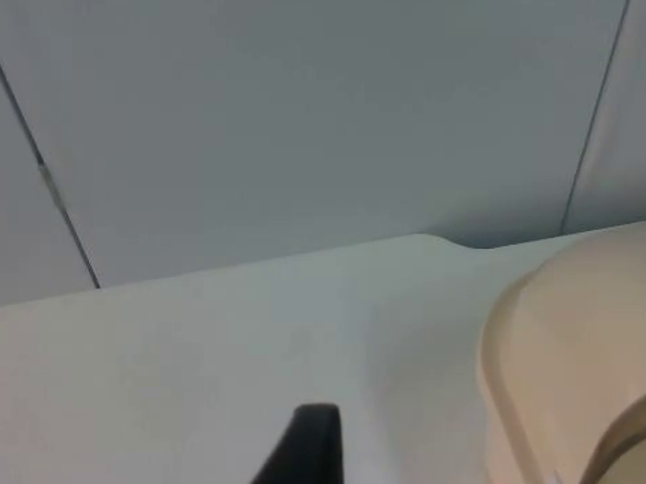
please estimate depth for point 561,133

25 inches.

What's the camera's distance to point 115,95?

21 inches.

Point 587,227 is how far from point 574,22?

10 inches.

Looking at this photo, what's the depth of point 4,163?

22 inches.

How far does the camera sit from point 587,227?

30 inches.

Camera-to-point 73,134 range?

22 inches.

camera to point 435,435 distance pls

23 inches.

